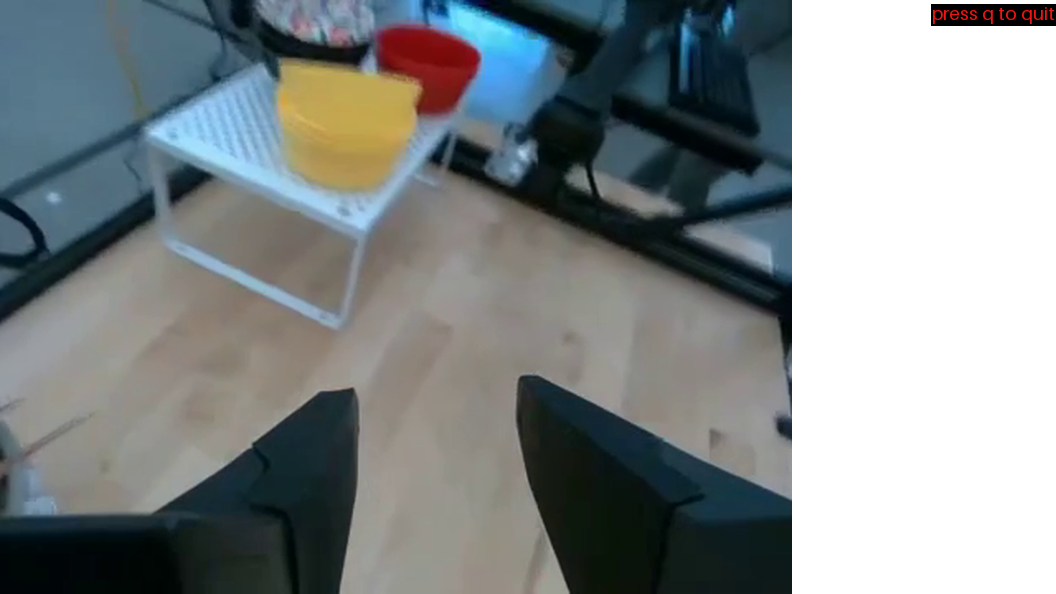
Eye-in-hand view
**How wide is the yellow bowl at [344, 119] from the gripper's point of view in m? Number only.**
0.107

